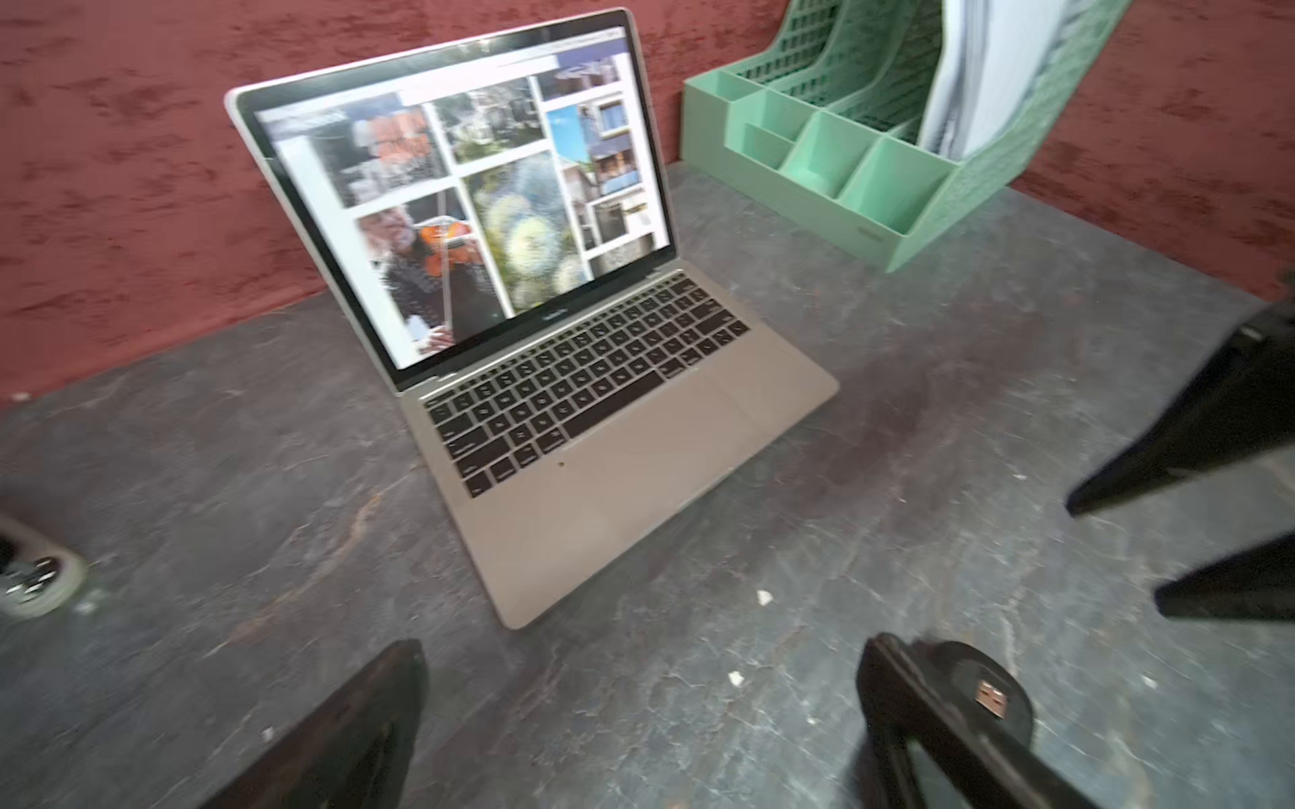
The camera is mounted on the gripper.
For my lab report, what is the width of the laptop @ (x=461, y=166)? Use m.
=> 0.304 meters
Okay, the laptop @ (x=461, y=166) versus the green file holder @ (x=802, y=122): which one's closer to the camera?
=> the laptop
